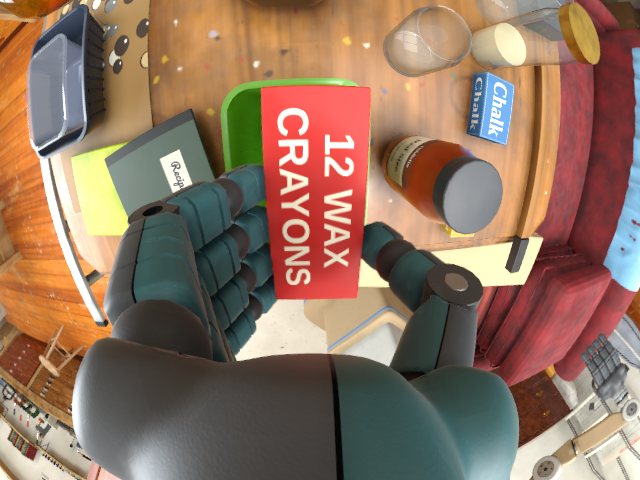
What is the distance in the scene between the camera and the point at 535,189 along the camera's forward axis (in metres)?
0.339

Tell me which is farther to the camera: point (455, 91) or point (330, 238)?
point (455, 91)

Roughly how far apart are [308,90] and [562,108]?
3.962 feet

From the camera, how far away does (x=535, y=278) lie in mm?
715

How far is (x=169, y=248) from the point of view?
64mm

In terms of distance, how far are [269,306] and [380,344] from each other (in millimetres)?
762

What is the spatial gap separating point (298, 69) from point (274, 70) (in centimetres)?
3.1

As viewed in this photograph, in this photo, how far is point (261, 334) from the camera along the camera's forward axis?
151.6 cm

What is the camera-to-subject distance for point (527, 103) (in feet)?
0.939

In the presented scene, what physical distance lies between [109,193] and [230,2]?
336 mm

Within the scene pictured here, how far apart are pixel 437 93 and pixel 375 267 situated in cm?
29.3

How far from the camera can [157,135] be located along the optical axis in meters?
0.266

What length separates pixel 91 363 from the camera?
26 mm

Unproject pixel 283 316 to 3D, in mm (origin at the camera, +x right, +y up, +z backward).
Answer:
(-219, -459, -1451)

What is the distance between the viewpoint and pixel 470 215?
7.86 inches

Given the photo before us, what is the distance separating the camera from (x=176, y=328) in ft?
0.147

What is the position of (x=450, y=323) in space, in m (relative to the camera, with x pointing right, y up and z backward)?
(0.052, -0.033, -0.088)

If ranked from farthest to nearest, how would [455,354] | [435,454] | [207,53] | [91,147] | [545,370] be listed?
1. [545,370]
2. [91,147]
3. [207,53]
4. [455,354]
5. [435,454]

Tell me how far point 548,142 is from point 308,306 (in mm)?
1106

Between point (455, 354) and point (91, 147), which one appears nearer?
point (455, 354)

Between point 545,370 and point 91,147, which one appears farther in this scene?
point 545,370

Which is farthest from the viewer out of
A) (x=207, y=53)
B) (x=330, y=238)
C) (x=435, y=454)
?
(x=207, y=53)

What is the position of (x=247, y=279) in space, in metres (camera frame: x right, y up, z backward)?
(-0.045, -0.025, -0.151)
